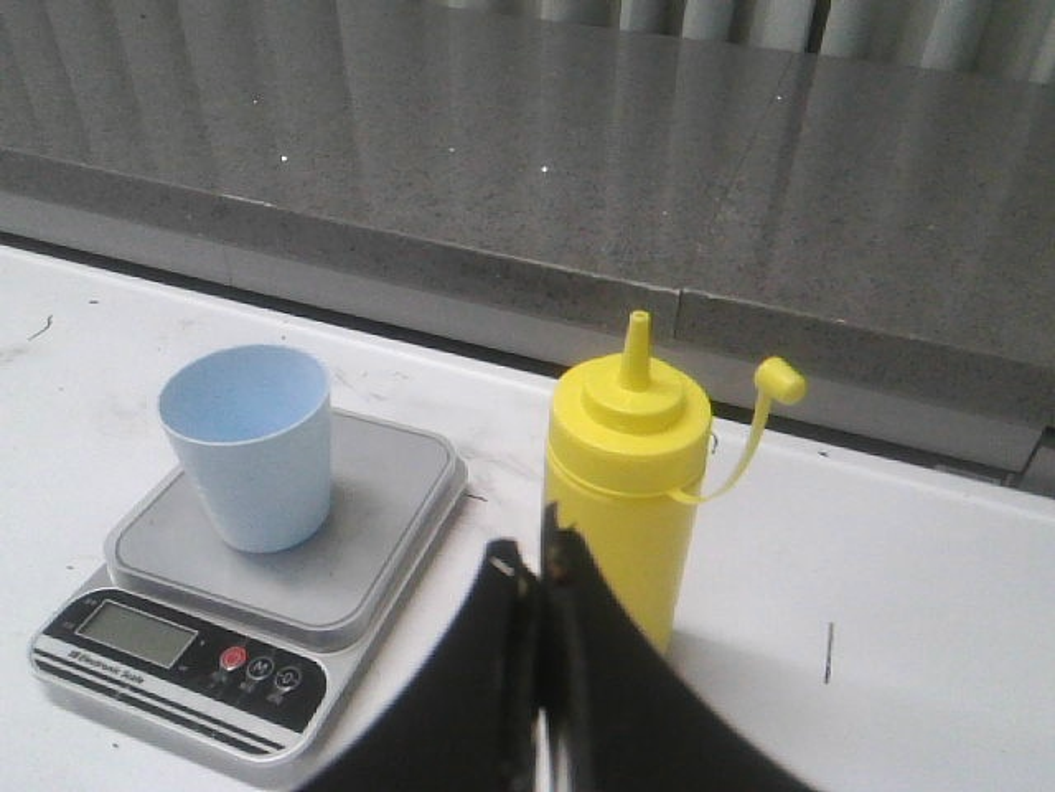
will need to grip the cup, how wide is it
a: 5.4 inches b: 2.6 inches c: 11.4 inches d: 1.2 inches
b: 2.6 inches
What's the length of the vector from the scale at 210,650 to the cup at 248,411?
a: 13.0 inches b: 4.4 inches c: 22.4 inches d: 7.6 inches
b: 4.4 inches
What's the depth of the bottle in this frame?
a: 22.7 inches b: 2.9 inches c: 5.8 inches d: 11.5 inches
d: 11.5 inches
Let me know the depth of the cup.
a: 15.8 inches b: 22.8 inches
a: 15.8 inches
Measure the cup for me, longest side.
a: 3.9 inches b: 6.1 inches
a: 3.9 inches
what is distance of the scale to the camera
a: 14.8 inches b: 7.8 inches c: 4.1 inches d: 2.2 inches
a: 14.8 inches
